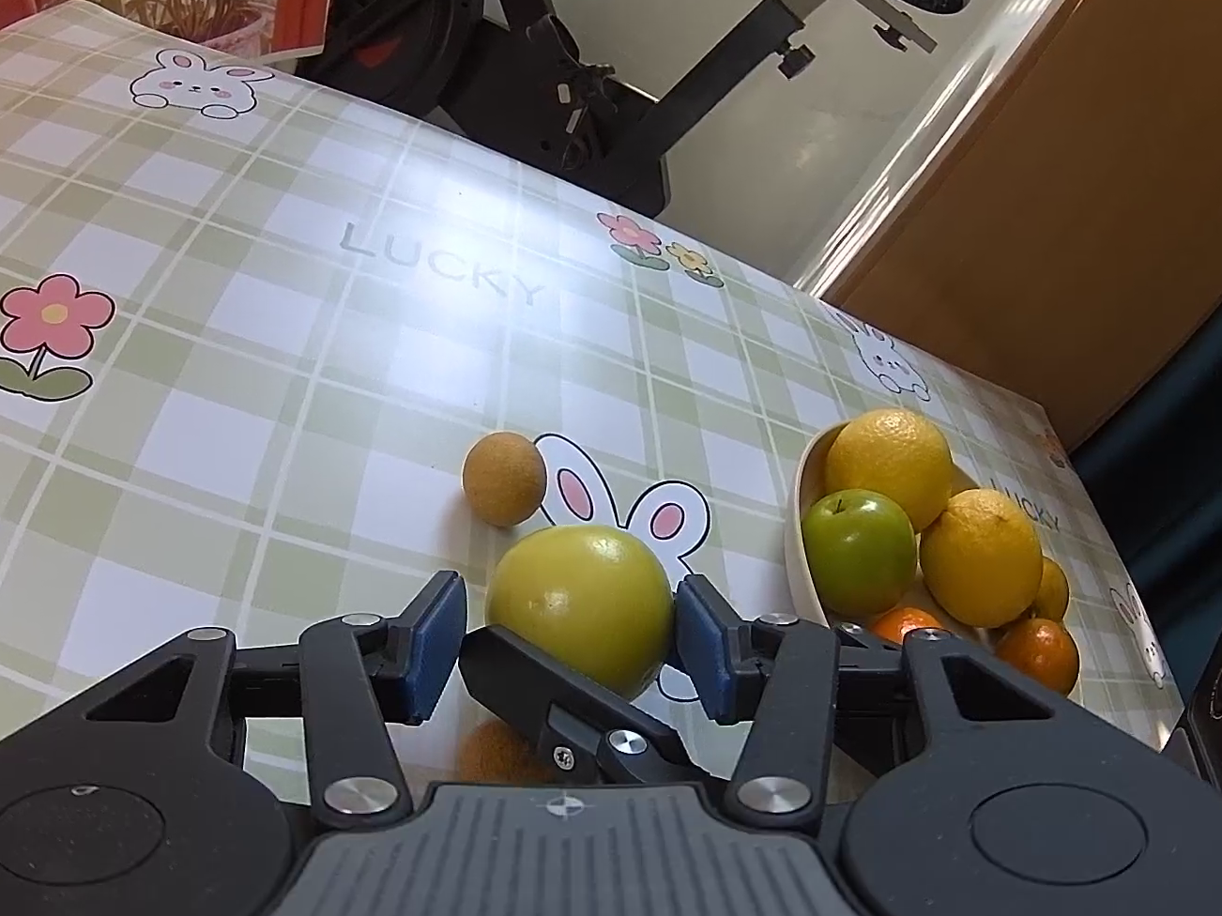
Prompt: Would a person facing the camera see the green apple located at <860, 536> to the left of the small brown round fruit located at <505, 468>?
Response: Yes.

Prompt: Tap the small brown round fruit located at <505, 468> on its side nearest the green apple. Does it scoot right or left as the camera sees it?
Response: Left.

